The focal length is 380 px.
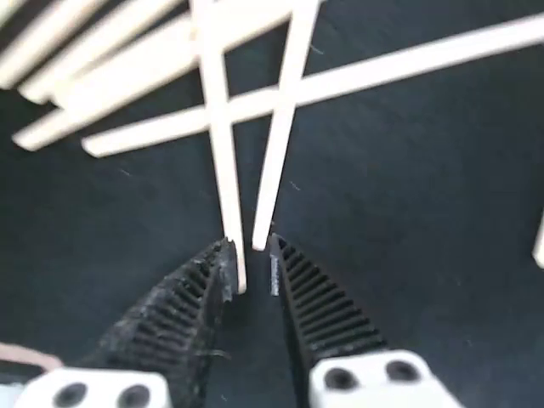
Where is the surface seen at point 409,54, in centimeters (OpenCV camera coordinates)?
(4.8, -4.9, 13.1)

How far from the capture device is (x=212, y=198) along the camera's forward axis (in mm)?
135

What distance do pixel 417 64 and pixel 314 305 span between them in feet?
0.29

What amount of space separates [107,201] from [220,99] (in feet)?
0.17

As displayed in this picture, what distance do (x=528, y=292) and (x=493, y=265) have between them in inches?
1.07

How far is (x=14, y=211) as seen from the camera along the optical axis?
0.12 m

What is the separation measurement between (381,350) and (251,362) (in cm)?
8.7

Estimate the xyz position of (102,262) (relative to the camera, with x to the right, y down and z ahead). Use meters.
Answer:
(-0.057, 0.022, 0.134)

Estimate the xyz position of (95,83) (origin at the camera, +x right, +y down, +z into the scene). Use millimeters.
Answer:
(-51, -34, 115)

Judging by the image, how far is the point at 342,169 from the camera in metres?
0.14

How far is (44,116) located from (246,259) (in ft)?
0.27

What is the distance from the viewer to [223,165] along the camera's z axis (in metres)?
0.13

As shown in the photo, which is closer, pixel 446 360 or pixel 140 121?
pixel 140 121

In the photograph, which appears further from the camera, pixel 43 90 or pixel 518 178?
pixel 518 178

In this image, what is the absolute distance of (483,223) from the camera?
0.16m

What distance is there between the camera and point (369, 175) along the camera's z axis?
0.470 feet

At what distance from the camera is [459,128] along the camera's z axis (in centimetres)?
14.5

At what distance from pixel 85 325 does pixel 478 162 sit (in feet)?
0.52

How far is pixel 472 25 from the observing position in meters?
0.13

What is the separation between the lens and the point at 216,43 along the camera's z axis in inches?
4.67

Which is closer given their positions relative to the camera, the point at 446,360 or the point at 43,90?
the point at 43,90
